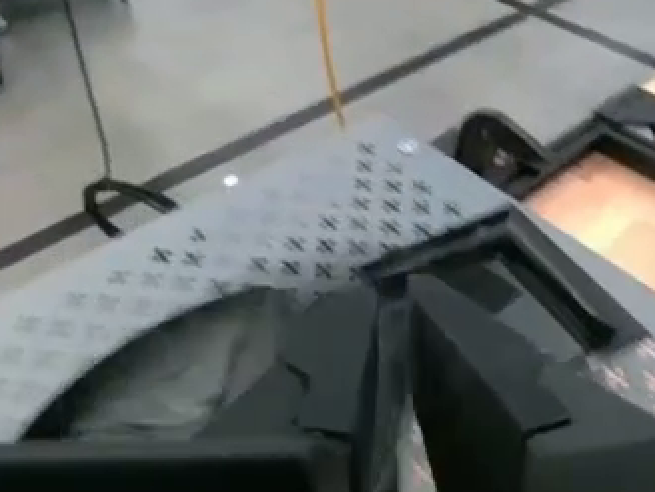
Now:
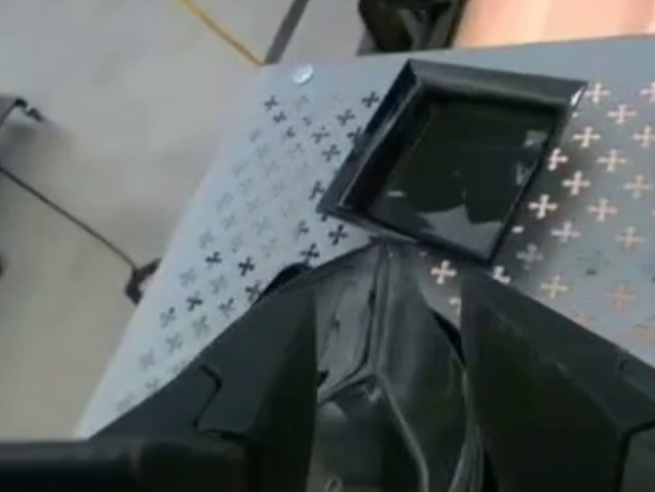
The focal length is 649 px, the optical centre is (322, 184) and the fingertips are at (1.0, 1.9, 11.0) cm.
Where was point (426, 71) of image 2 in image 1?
[517, 224]
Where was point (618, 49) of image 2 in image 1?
out of view
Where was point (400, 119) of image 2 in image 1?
[471, 245]
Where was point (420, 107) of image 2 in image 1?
[491, 247]
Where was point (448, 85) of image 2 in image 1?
[526, 248]
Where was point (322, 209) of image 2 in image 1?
[360, 269]
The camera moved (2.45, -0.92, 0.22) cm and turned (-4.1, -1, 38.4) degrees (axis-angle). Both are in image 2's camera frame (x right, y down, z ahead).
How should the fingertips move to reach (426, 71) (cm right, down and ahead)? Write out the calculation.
Same point in image 1: (517, 224)
Lens distortion: small
With the camera's turn undone = (517, 224) rotated by (4.1, 1, -38.4) degrees = (497, 46)
Shift in x = 497 − 426 = 71 px
Pixels from centre = 497 − 322 = 175 px
Depth = (focal length × move right − pixels from centre × move ahead) ÷ shift = (649 × 2.45 − 175 × 0.22) ÷ 71 = (1590.05 − 38.5) ÷ 71 = 1551.55 ÷ 71 = 21.9 cm
Right of the camera = (x − centre x) × depth ÷ focal length = (426 − 322) × 21.9 ÷ 649 = 3.5 cm
Down from the camera = (y − centre y) × depth ÷ focal length = (71 − 184) × 21.9 ÷ 649 = -3.8 cm
From the fingertips = (right, down, depth) − fingertips = (3.5, -3.8, 21.9) − (1.0, 1.9, 11.0) = (2.5, -5.7, 10.9) cm
Between the fingers? no
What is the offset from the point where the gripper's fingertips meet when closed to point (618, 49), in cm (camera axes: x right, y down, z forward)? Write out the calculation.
Same point in image 1: out of view, so can't triangulate
Depth ≈ 19.6 cm
Right of the camera = (x − centre x) × depth ÷ focal length = (618 − 322) × 19.6 ÷ 649 = 8.9 cm
Down from the camera = (y − centre y) × depth ÷ focal length = (49 − 184) × 19.6 ÷ 649 = -4.1 cm
From the fingertips = (right, down, depth) − fingertips = (8.9, -4.1, 19.6) − (1.0, 1.9, 11.0) = (7.9, -6.0, 8.6) cm
Between the fingers? no
